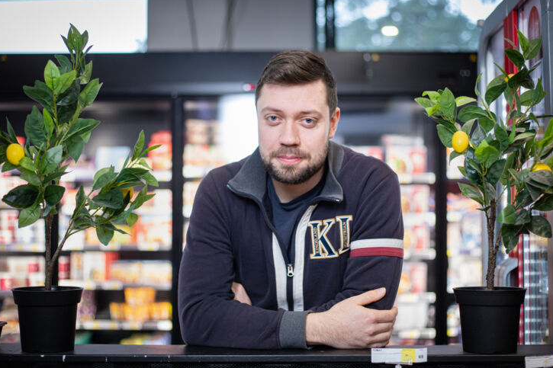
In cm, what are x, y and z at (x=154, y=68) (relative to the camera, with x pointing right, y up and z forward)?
(-75, 71, 326)

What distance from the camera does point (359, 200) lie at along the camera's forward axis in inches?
65.2

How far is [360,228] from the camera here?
1595 mm

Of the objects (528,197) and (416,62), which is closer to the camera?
(528,197)

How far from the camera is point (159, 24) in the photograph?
13.8 feet

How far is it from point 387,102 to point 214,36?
5.23 ft

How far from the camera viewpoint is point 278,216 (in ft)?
5.61

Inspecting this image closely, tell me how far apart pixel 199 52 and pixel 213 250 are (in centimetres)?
193

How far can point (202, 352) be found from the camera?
1.29 m

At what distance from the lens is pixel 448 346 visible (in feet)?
4.57

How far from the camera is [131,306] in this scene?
150 inches

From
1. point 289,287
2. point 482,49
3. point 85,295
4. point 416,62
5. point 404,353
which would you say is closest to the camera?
point 404,353

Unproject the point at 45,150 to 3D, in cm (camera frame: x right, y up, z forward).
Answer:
(-57, 8, 132)

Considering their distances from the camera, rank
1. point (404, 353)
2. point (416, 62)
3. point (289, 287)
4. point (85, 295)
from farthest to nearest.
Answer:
point (85, 295) → point (416, 62) → point (289, 287) → point (404, 353)

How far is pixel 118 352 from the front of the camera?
1284 millimetres

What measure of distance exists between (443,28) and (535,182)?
3438 millimetres

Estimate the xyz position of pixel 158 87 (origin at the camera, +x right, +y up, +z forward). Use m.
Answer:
(-0.73, 0.60, 3.27)

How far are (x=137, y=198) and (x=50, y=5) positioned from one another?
11.4 ft

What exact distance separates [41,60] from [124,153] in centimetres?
86

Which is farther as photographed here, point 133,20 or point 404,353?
point 133,20

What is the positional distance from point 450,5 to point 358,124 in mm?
1426

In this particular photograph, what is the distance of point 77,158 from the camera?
133 cm

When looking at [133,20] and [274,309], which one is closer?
[274,309]
